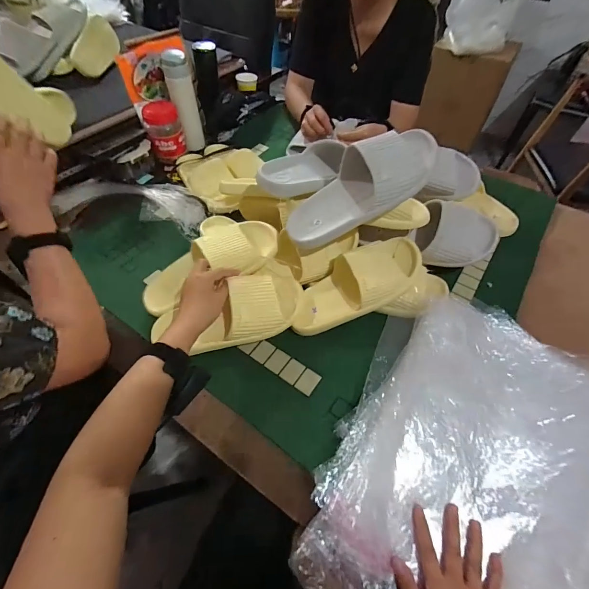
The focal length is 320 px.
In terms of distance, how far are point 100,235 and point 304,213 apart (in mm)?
458

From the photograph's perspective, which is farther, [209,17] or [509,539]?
[209,17]

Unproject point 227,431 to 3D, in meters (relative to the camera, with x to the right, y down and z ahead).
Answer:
(-0.099, 0.203, 0.477)

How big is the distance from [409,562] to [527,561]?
137 mm

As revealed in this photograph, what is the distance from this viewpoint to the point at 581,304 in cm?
58.9

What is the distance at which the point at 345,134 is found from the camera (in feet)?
2.615

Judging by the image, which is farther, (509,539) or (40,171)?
(40,171)

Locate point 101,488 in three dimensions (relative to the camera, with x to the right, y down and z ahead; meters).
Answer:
(-0.166, 0.167, 0.277)

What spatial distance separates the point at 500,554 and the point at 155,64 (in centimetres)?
113.4

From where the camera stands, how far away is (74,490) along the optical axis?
26.3 cm

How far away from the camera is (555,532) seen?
0.389 metres

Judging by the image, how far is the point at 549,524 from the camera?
0.394 meters

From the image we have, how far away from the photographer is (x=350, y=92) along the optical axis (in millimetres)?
1014

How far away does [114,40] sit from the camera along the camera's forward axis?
994 millimetres

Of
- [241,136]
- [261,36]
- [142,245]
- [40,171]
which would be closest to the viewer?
[40,171]

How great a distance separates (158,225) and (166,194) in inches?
3.81

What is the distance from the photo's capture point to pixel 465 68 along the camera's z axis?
62.03 inches

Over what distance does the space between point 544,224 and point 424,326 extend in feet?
1.446

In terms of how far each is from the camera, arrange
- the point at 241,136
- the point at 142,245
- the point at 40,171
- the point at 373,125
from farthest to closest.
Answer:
the point at 241,136
the point at 373,125
the point at 142,245
the point at 40,171

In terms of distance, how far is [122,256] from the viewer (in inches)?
26.64

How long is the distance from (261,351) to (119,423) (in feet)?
0.859

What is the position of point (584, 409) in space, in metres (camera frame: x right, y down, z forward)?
(0.406, 0.160, 0.451)

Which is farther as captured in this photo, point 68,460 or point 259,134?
point 259,134
